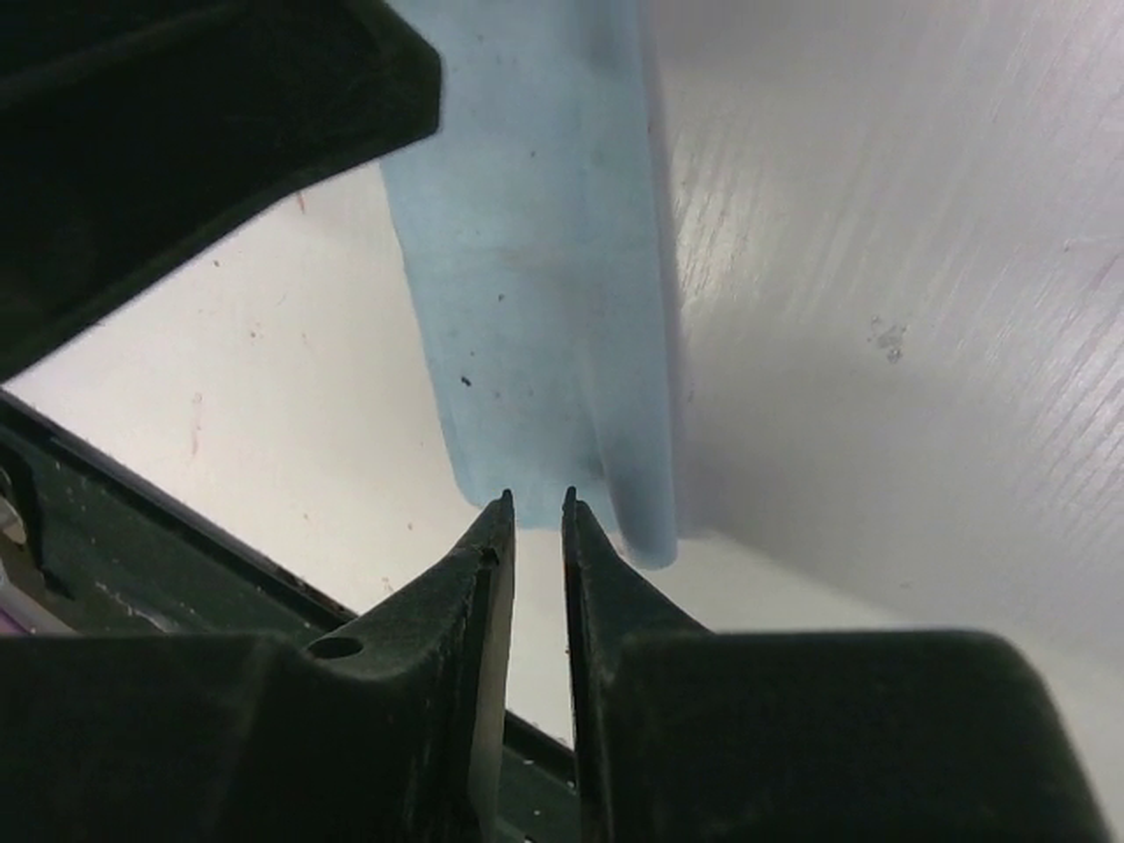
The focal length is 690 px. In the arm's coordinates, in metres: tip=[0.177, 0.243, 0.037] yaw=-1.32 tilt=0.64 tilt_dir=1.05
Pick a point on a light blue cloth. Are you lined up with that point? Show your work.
Light blue cloth: pixel (524, 209)
Spot straight below the gripper: (588, 468)
Error right in the image ≈ -0.014 m
Error up in the image ≈ 0.060 m
Image right, in the arm's axes = (cos(yaw), sin(yaw)) = (cos(-1.32), sin(-1.32)) = (0.248, -0.969)
Image up, in the arm's axes = (-sin(yaw), cos(yaw)) = (0.969, 0.248)
Move = error right × image right + error up × image up = -0.014 × (0.248, -0.969) + 0.060 × (0.969, 0.248) = (0.055, 0.028) m
New position = tip + move = (0.177, 0.243) + (0.055, 0.028) = (0.232, 0.271) m
Distance to move = √(0.055² + 0.028²) = 0.062 m
Lined up (within 0.02 m)? 0.062 ≥ 0.02, so no
